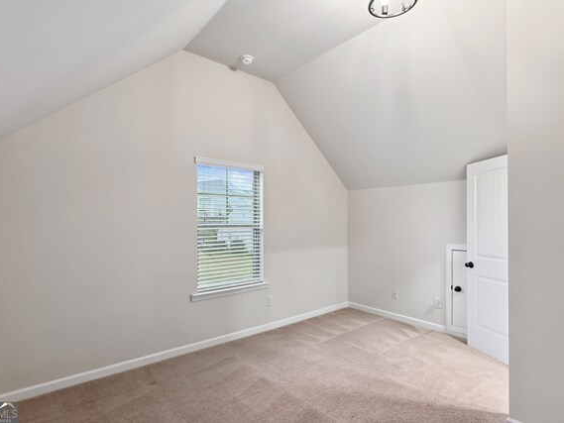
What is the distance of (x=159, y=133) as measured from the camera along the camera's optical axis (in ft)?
9.85

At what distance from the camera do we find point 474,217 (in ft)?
10.9

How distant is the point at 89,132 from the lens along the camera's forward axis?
2.62m

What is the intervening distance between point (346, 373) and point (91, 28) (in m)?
3.04

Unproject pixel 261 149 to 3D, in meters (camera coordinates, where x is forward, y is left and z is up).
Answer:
(3.85, 0.27, 0.79)

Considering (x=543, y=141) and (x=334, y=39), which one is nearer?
(x=543, y=141)

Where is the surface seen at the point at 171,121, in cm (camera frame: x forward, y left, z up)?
(309, 112, 92)

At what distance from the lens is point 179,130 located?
3.14 m

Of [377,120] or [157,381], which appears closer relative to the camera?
[157,381]

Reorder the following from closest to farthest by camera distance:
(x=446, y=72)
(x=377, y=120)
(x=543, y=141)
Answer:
(x=543, y=141), (x=446, y=72), (x=377, y=120)

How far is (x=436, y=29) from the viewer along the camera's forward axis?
102 inches

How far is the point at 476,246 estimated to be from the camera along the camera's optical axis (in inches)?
130

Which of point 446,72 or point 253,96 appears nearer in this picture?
point 446,72

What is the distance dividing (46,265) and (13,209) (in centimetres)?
50

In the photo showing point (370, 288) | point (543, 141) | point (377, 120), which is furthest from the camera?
point (370, 288)

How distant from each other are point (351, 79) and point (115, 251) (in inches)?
117

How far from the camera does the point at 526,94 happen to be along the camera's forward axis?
6.38 ft

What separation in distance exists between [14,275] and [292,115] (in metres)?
3.46

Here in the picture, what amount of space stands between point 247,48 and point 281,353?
3.19m

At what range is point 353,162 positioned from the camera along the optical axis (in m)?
4.38

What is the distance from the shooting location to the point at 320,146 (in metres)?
4.48

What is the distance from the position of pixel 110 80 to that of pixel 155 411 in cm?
263

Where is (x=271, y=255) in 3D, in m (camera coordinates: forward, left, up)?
(3.92, 0.14, -0.56)
